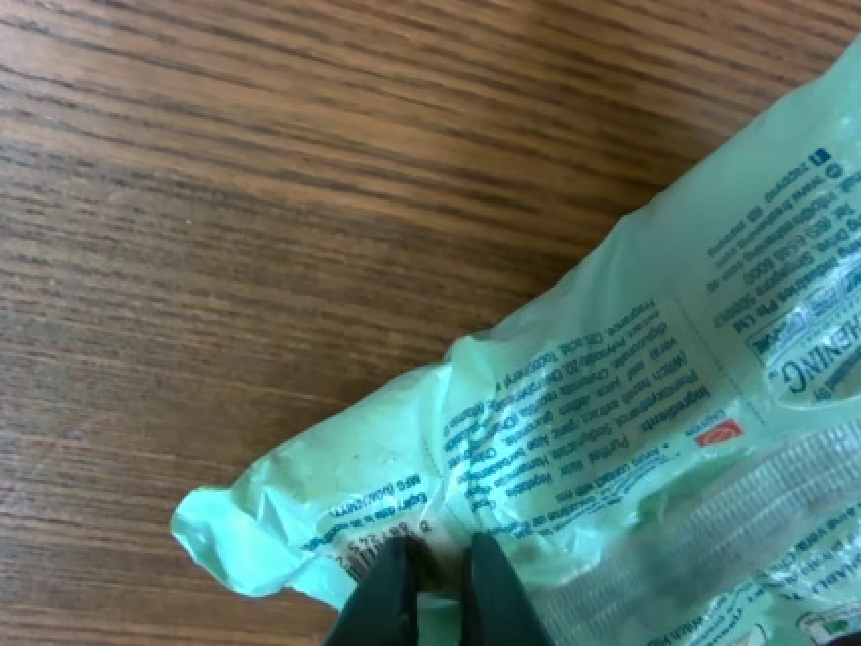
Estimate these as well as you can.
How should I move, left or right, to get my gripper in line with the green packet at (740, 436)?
right
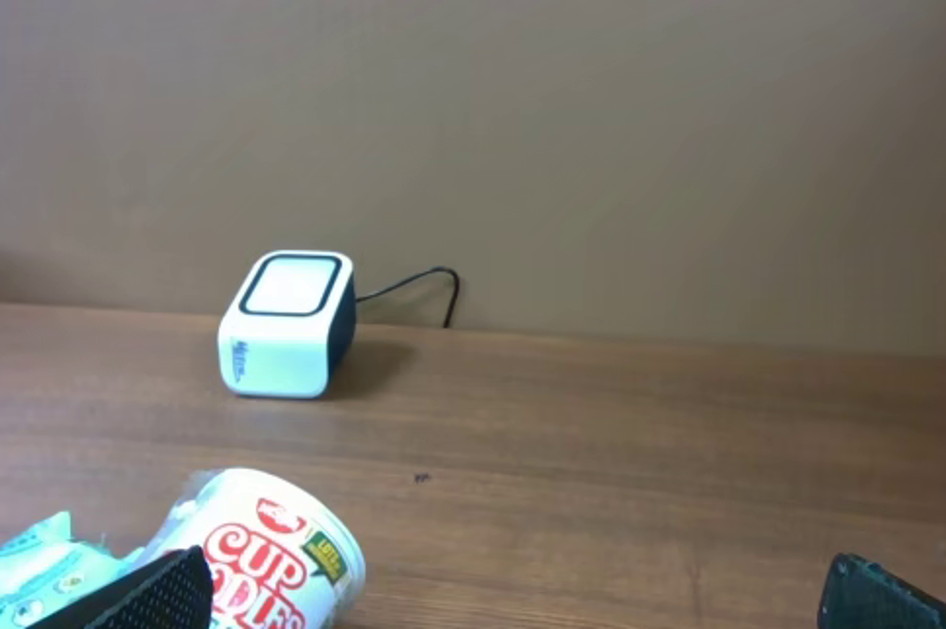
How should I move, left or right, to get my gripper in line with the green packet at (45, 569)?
left
